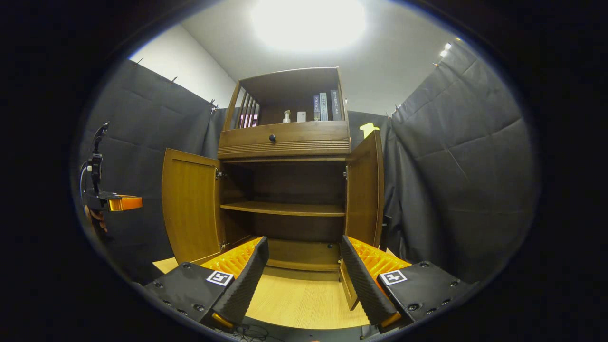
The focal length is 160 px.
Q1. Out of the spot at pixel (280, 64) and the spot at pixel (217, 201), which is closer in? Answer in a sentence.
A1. Looking at the spot at pixel (280, 64) and the spot at pixel (217, 201), what sits nearer the lens is the spot at pixel (217, 201).

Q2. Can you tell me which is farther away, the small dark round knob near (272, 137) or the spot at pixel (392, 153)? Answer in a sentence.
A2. Out of the small dark round knob near (272, 137) and the spot at pixel (392, 153), the one further from the camera is the spot at pixel (392, 153).

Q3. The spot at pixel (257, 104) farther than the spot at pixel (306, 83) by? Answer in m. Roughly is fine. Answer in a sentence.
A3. How much farther the spot at pixel (257, 104) is than the spot at pixel (306, 83) from the camera: 0.21 meters.

